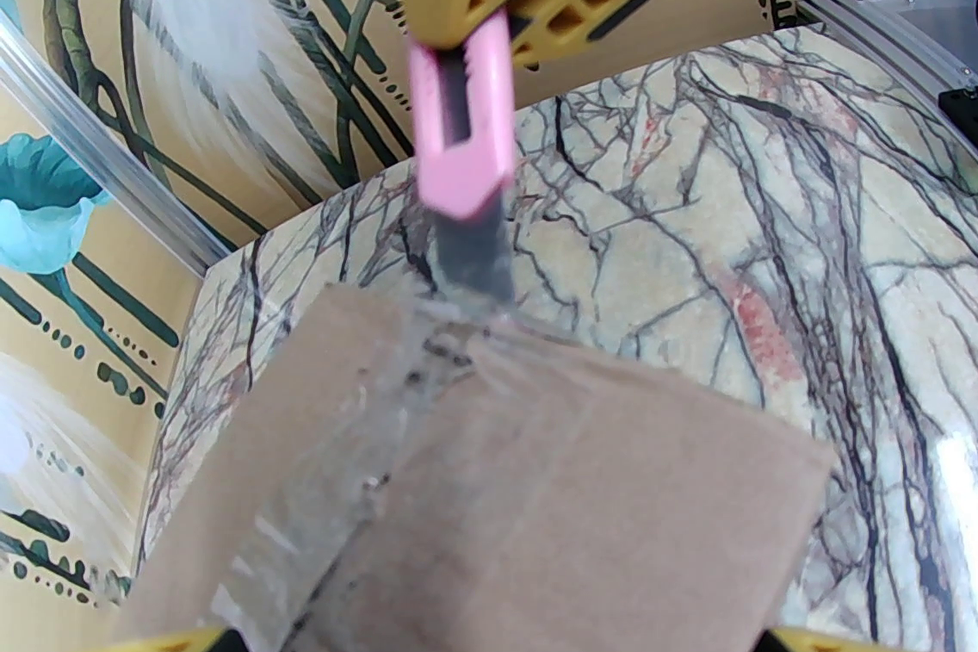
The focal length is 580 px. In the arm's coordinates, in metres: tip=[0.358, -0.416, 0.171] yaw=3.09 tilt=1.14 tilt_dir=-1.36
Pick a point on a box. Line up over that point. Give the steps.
Box: pixel (534, 566)
Spot straight below the gripper: (470, 651)
Error right in the picture ≈ 0.015 m
Error up in the picture ≈ 0.011 m
Picture right, in the arm's axes = (cos(yaw), sin(yaw)) = (cos(3.09), sin(3.09)) = (-0.999, 0.052)
Picture up, in the arm's axes = (-sin(yaw), cos(yaw)) = (-0.052, -0.999)
Move = error right × picture right + error up × picture up = 0.015 × (-0.999, 0.052) + 0.011 × (-0.052, -0.999) = (-0.016, -0.010) m
New position = tip + move = (0.358, -0.416) + (-0.016, -0.010) = (0.342, -0.426) m
Length of the move = √((-0.016)² + (-0.010)²) = 0.019 m
Already lined up (within 0.02 m)? 0.019 < 0.02, so yes
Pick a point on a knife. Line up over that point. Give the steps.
Knife: pixel (461, 133)
Spot straight below the gripper: (470, 651)
Error right in the picture ≈ 0.013 m
Error up in the picture ≈ 0.105 m
Picture right, in the arm's axes = (cos(yaw), sin(yaw)) = (cos(3.09), sin(3.09)) = (-0.999, 0.052)
Picture up, in the arm's axes = (-sin(yaw), cos(yaw)) = (-0.052, -0.999)
Move = error right × picture right + error up × picture up = 0.013 × (-0.999, 0.052) + 0.105 × (-0.052, -0.999) = (-0.018, -0.104) m
New position = tip + move = (0.358, -0.416) + (-0.018, -0.104) = (0.340, -0.520) m
Length of the move = √((-0.018)² + (-0.104)²) = 0.106 m
Already lined up (within 0.02 m)? 0.106 ≥ 0.02, so no
